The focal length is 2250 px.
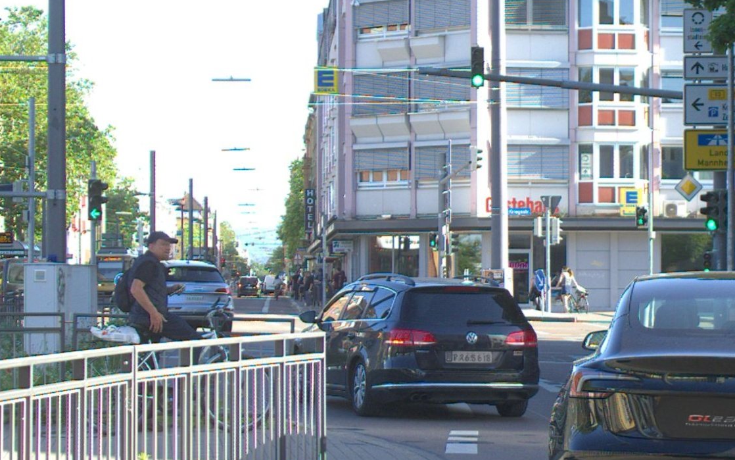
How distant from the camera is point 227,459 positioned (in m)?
12.0

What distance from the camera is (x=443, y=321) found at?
71.9ft

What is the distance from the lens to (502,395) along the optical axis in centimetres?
2187

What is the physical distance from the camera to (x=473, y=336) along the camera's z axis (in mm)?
21813

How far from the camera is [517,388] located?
21.9 m

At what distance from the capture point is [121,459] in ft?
34.7

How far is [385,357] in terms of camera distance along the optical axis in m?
22.0

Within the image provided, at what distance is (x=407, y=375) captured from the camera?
21.8 metres

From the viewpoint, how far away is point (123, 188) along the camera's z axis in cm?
4461
